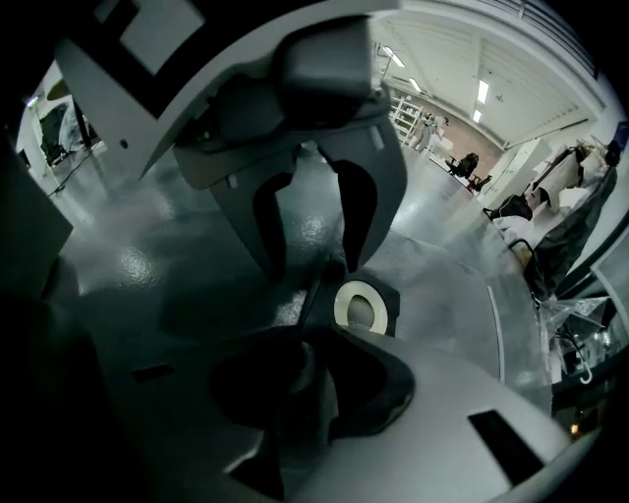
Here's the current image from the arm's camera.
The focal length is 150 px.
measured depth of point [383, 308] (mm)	148
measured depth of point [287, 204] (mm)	205
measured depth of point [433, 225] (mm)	291
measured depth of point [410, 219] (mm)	271
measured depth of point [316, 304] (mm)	137
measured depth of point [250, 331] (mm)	111
